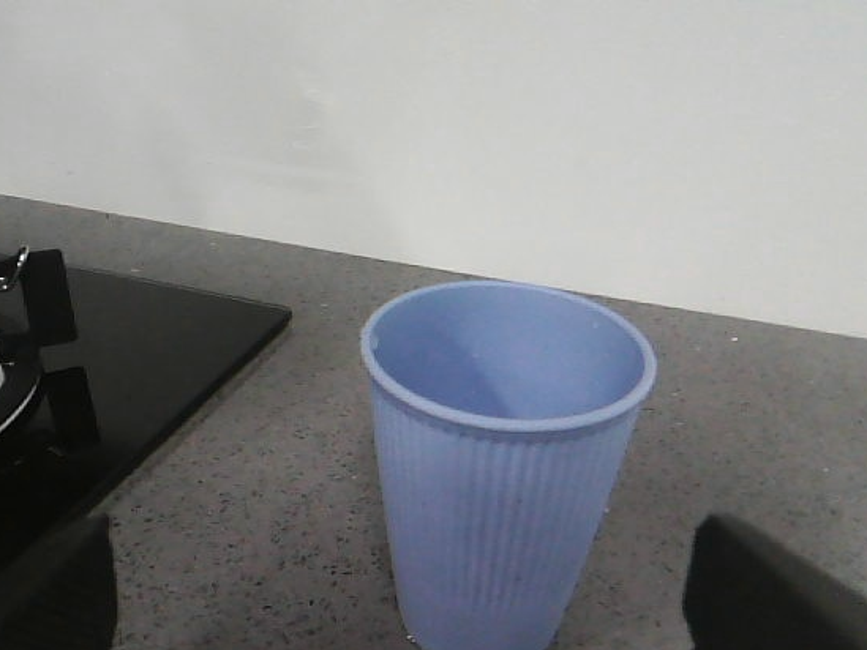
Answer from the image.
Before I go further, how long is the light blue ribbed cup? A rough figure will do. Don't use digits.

One hundred eighteen millimetres.

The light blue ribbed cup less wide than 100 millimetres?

Yes.

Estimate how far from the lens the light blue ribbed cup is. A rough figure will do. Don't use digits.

Two hundred forty-nine millimetres.

